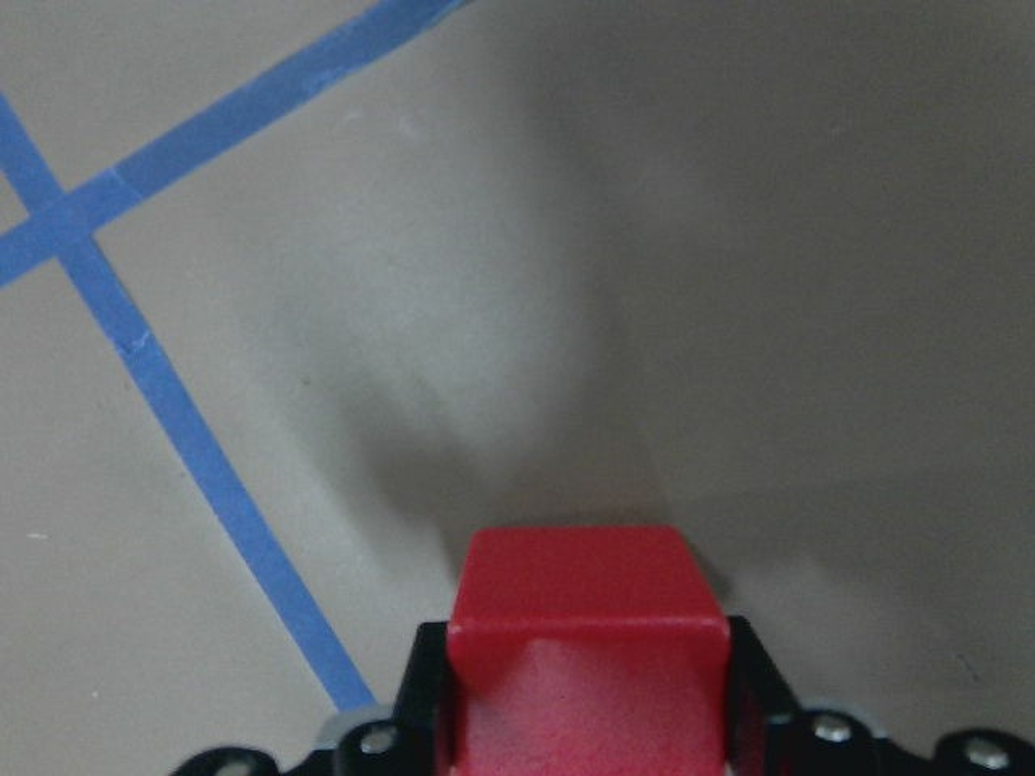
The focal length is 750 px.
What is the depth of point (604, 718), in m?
0.135
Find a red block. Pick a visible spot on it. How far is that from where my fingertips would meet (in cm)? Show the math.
Where the fingertips would meet: pixel (580, 659), depth ≈ 16.0 cm
Red block: pixel (591, 631), depth ≈ 13.4 cm
Ahead = object depth - fingertip depth = 13.4 - 16.0 = -2.6 cm
Right of the fingertips ≈ 0.0 cm
Down from the fingertips ≈ -1.5 cm
Total distance = √(ahead² + right² + down²) = √((-2.6)² + 0.0² + (-1.5)²) = 3.0 cm
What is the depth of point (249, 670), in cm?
19.1
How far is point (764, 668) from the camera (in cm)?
13.1
